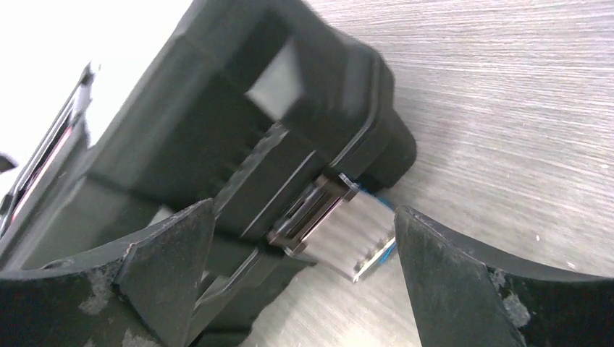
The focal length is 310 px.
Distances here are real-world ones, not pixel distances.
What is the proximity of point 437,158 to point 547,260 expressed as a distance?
10.4 centimetres

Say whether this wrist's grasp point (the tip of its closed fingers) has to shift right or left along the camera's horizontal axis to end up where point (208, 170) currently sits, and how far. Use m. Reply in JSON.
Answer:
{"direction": "left", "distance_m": 0.053}

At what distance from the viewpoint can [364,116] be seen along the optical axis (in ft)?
0.60

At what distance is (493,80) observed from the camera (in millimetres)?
256

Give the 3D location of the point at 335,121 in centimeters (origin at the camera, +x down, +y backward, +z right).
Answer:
(-3.0, -17.4, 1.5)

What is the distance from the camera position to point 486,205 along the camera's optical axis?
0.741 ft

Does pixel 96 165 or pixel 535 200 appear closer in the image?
pixel 96 165

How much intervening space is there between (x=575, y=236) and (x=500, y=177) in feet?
0.18

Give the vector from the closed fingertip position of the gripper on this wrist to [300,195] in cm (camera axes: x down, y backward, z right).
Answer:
(-0.4, -5.1, -0.2)

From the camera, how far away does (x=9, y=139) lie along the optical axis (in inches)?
22.15

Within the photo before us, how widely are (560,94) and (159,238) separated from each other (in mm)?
271

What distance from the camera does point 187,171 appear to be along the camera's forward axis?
17.0cm

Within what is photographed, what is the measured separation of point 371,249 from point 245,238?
102 mm

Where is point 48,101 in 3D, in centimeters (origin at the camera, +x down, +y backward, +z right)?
(-13.8, -58.2, -48.9)

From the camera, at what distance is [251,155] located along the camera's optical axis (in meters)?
0.18

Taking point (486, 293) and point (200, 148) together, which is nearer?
point (486, 293)

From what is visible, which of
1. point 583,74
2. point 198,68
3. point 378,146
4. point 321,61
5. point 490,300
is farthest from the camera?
point 583,74

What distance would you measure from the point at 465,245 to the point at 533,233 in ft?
0.49

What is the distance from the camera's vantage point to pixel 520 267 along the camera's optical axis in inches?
2.90

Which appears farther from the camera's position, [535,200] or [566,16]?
[566,16]

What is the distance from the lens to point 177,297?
11.0 cm

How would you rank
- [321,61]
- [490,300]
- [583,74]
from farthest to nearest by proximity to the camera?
[583,74], [321,61], [490,300]

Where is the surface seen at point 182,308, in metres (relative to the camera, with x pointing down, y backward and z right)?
(0.049, -0.115, -0.046)

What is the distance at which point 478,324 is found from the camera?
7.5cm

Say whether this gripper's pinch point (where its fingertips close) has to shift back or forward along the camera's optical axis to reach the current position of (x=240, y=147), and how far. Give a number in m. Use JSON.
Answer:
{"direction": "forward", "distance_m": 0.026}

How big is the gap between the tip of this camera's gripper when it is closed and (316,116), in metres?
0.05

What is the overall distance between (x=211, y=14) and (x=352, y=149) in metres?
0.10
